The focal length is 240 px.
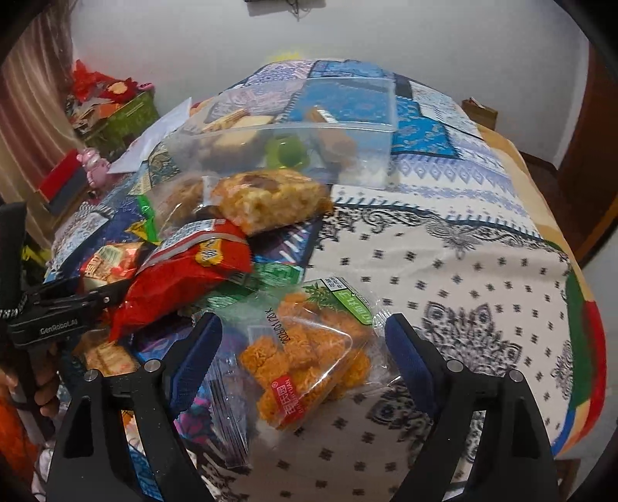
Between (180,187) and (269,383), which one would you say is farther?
(180,187)

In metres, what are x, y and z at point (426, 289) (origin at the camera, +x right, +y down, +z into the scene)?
(0.080, 0.021, 0.138)

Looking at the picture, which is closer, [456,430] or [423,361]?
[456,430]

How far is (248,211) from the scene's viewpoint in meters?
0.150

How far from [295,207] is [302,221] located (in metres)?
0.021

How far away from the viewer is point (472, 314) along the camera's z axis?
0.386 ft

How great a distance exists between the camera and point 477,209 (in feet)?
0.561

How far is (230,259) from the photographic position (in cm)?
12.7

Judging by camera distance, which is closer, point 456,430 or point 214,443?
point 456,430

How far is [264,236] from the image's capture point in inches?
7.39

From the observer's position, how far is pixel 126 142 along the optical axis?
35.50 inches

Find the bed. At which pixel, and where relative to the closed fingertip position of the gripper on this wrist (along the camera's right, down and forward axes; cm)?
[482,278], offset (12.2, -2.1, -0.1)

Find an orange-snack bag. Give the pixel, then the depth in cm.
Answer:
(309, 355), 10.2 cm

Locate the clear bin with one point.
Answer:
(370, 154)

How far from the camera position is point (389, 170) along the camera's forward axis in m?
0.233

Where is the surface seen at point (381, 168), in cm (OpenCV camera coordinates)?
(7.2, -8.0, 20.0)

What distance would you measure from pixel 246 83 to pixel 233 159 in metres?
0.389

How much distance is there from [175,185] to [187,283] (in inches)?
3.85

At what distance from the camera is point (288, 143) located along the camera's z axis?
201 mm

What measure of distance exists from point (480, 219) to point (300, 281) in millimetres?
162
